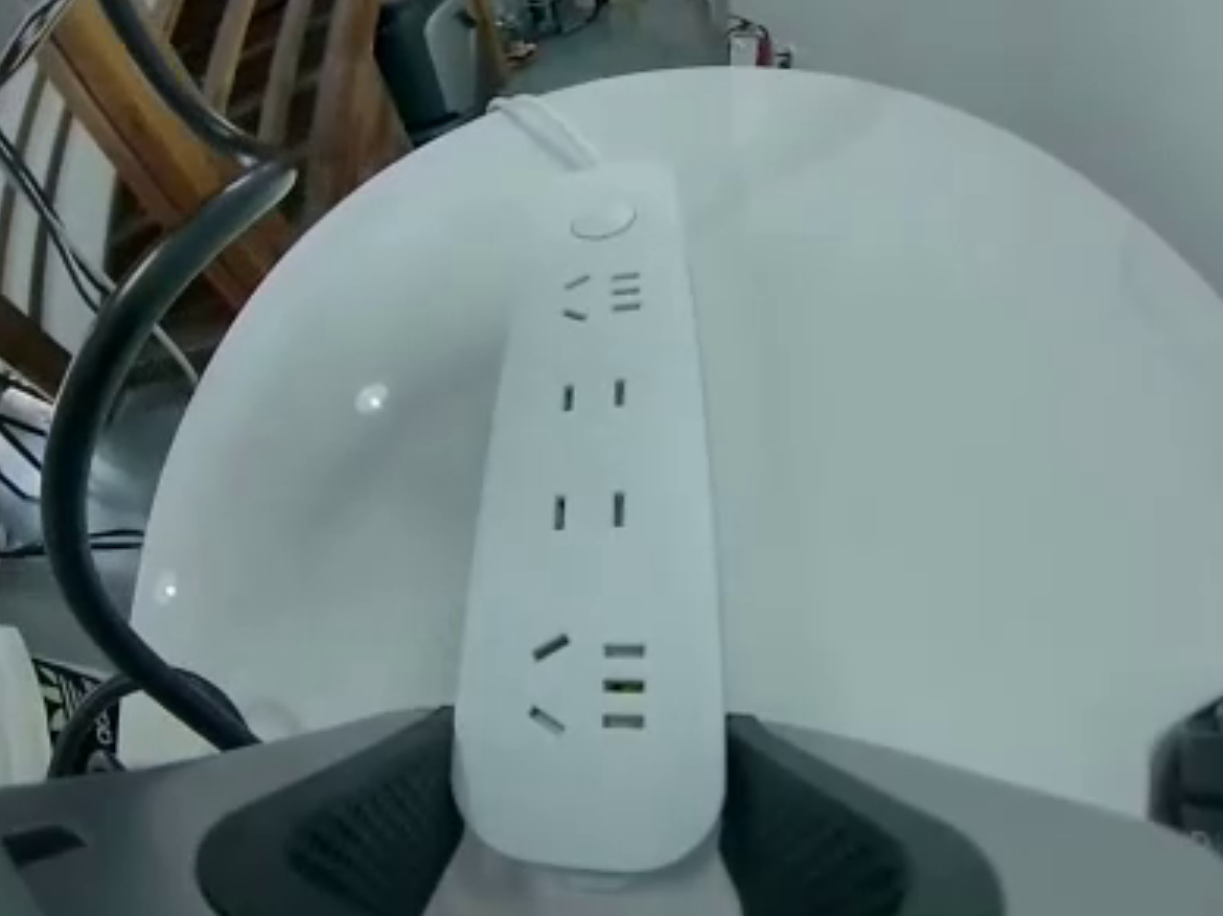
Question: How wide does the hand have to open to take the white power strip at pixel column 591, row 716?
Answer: 52 millimetres or so.

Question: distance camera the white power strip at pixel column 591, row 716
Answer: I'd say 84 millimetres.

